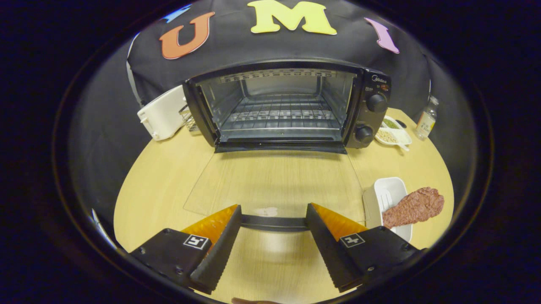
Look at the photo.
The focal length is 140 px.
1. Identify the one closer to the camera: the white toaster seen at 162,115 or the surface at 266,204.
The surface at 266,204.
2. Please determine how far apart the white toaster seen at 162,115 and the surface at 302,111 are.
0.454 meters.
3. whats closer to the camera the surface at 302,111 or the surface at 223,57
The surface at 302,111.
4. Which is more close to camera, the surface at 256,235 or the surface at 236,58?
The surface at 256,235.
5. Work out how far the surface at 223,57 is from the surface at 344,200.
0.668 meters.
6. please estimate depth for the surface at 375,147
0.272 meters.
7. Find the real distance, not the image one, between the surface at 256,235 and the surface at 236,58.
0.643 meters.
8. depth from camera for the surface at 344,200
0.196 meters.
